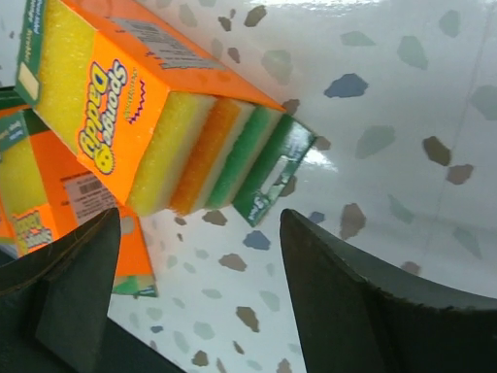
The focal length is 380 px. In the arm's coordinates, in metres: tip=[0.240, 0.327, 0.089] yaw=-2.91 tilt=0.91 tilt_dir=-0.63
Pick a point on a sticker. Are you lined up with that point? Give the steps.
Sticker: pixel (90, 198)
Spot straight below the gripper: (292, 181)
Gap right in the image ≈ -0.125 m
Gap up in the image ≈ -0.025 m
Image right, in the arm's axes = (cos(yaw), sin(yaw)) = (cos(-2.91), sin(-2.91)) = (-0.973, -0.230)
Image up, in the arm's axes = (-sin(yaw), cos(yaw)) = (0.230, -0.973)
Move = gap right × image right + gap up × image up = -0.125 × (-0.973, -0.230) + (-0.025) × (0.230, -0.973) = (0.116, 0.053) m
New position = tip + move = (0.240, 0.327) + (0.116, 0.053) = (0.356, 0.380) m
Length of the move = √(0.116² + 0.053²) = 0.128 m
Lined up (within 0.02 m)? 0.128 ≥ 0.02, so no
